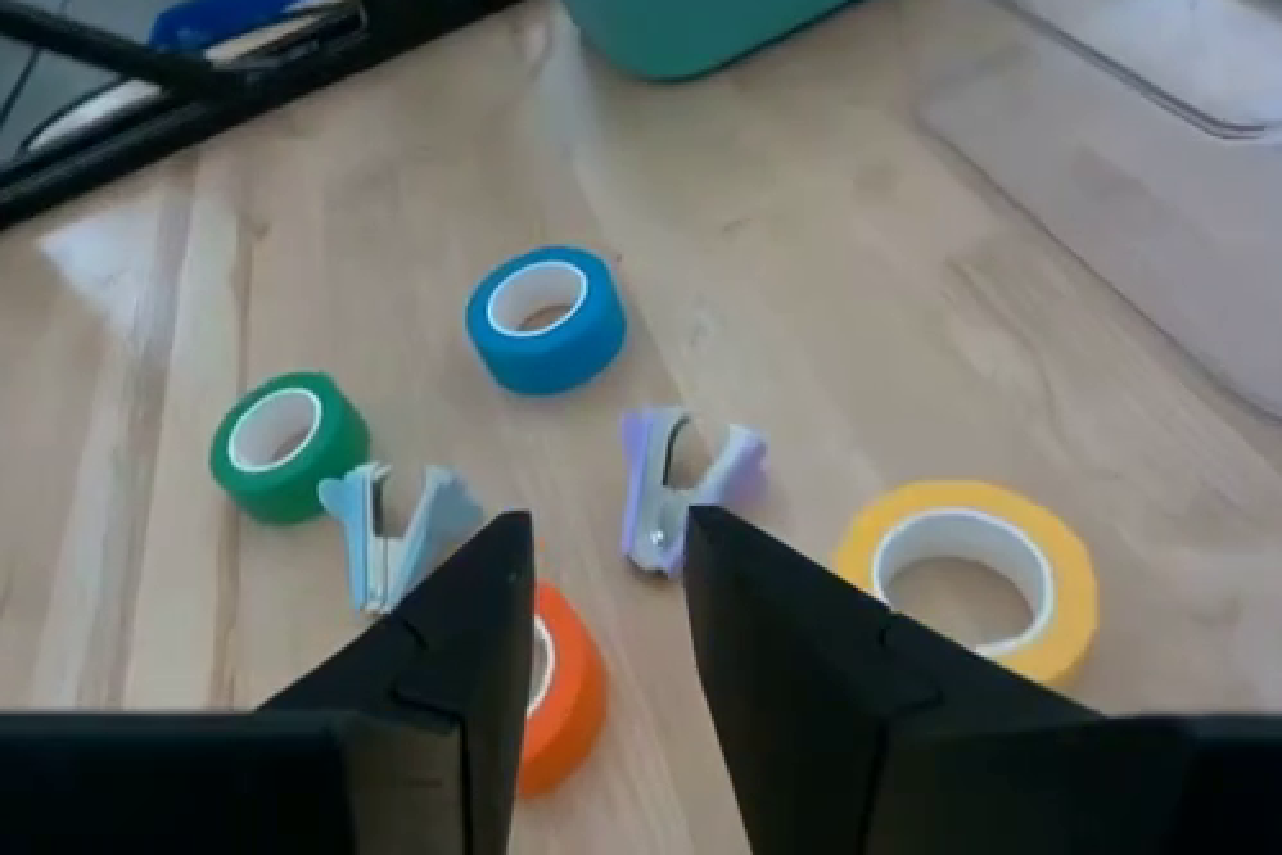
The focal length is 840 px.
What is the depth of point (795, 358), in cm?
31.2
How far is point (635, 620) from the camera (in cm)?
26.6
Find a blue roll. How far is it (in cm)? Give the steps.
Position in the image: (551, 353)
Edges: (479, 348), (615, 294)
Size in the image = sqrt((615 - 479)^2 + (348 - 294)^2) = 146 px
Actual size ≈ 5.8 cm
Depth = focal length * actual size / size in the image = 840 * 5.8 / 146 = 33.4 cm
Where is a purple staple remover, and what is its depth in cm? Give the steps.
Position in the image: (733, 481)
Edges: (628, 491), (759, 491)
Size in the image = 759 - 628 = 131 px
Actual size ≈ 4.4 cm
Depth = focal length * actual size / size in the image = 840 * 4.4 / 131 = 28.2 cm
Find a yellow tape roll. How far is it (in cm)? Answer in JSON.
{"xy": [962, 519], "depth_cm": 22.9}
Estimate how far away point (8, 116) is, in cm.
303.6
